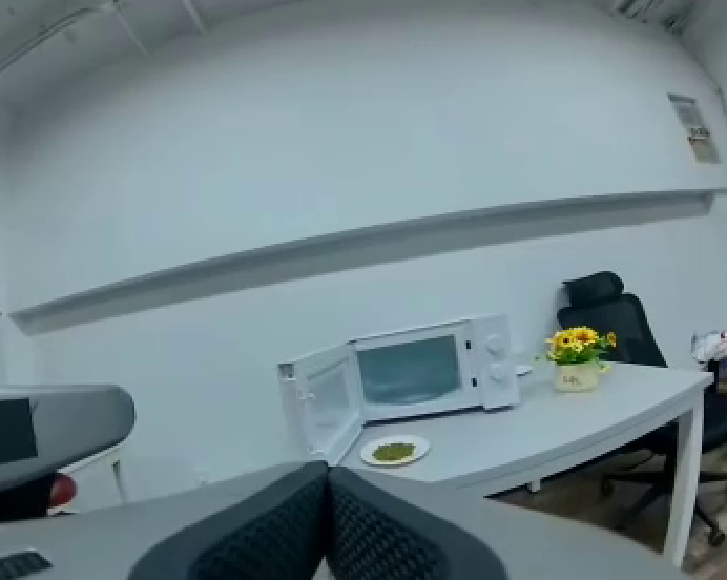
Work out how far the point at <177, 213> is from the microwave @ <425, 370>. 1.39 m
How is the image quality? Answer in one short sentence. The image is slightly soft, with wide-angle distortion.
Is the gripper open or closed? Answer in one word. Closed
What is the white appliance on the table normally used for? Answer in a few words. Heating food
